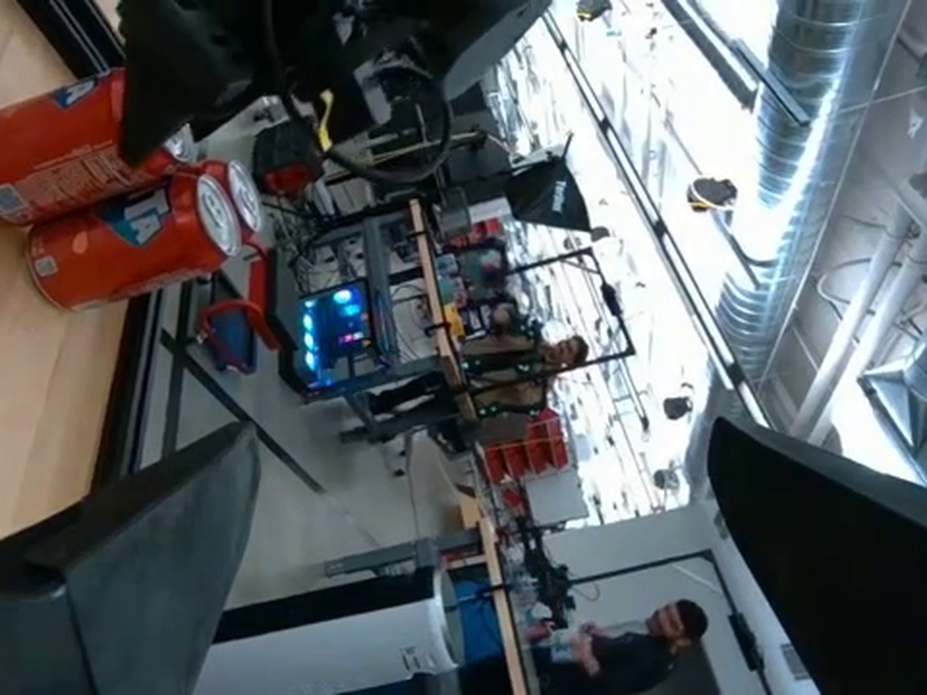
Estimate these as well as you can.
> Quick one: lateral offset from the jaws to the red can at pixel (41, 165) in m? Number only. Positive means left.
0.226
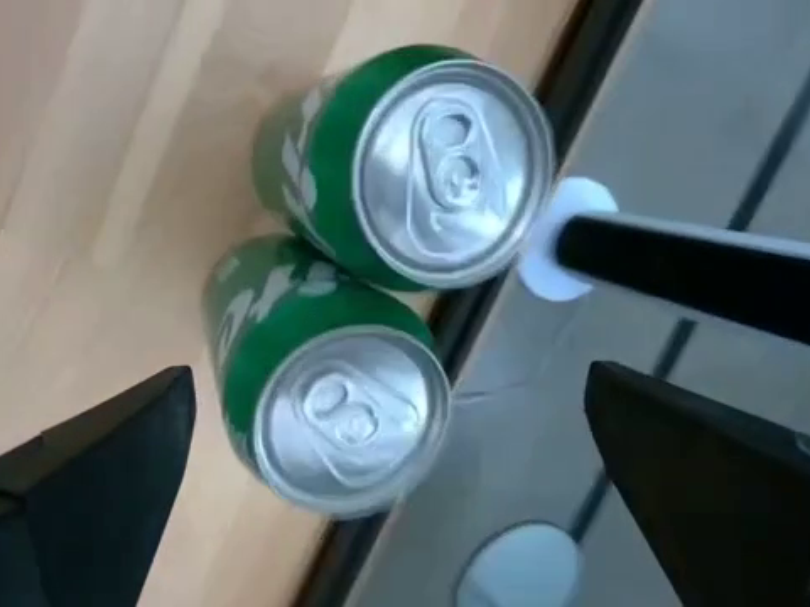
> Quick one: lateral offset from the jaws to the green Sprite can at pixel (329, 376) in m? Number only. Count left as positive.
0.011
